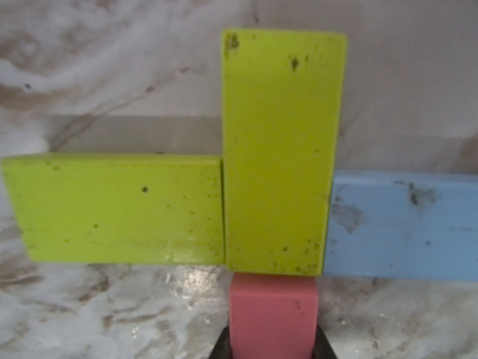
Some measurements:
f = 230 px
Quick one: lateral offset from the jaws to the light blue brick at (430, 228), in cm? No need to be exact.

4 centimetres to the right

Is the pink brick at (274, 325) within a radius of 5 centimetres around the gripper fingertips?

yes

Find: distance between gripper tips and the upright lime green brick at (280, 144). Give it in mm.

74 millimetres

